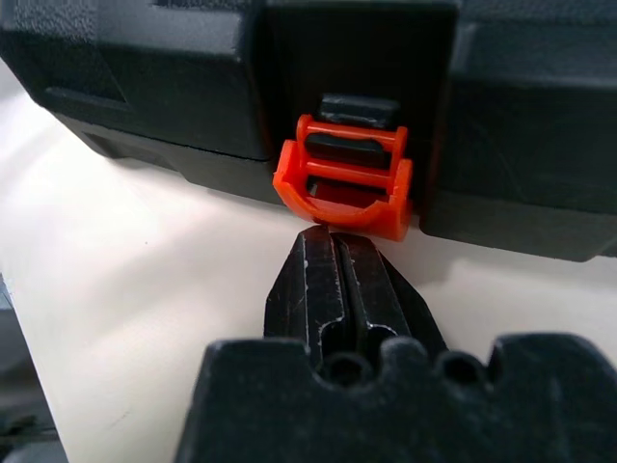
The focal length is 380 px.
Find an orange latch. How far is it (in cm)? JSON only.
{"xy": [364, 200], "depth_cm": 8.7}
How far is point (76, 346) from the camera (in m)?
0.110
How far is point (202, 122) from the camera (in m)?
0.081
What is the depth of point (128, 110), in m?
0.088
